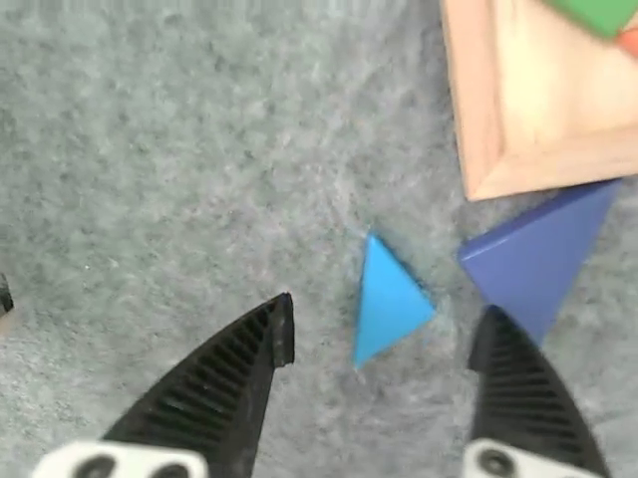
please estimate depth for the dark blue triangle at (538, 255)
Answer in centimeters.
13.9cm
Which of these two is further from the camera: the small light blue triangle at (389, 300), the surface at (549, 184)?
the small light blue triangle at (389, 300)
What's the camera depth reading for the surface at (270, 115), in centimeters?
13.2cm
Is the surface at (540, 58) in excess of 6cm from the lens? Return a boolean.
true
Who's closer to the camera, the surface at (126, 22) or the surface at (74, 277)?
the surface at (126, 22)
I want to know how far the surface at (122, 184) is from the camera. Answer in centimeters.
14.6cm
